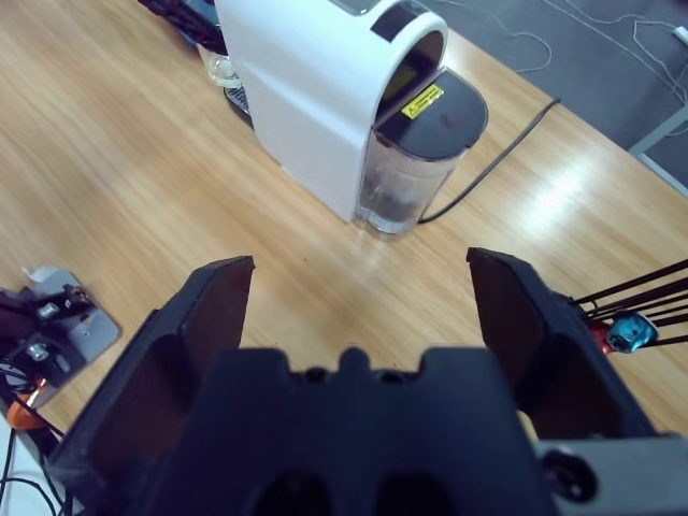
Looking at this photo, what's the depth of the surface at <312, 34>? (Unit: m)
0.245 meters
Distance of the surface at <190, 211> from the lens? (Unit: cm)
39.9 centimeters
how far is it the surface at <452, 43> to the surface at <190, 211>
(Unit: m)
0.520 meters
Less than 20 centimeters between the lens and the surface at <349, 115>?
no
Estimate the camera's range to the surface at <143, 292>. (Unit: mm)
360 millimeters
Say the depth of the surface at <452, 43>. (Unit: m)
0.554 meters
